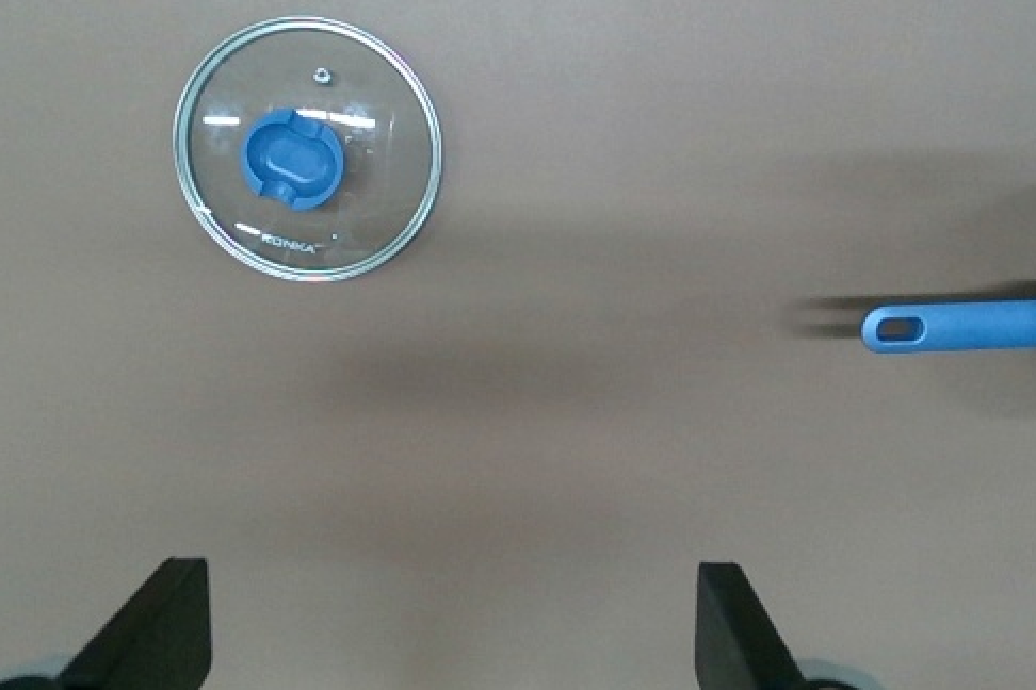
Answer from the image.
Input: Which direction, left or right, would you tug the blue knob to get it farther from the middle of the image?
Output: left
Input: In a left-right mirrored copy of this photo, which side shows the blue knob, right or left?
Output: right
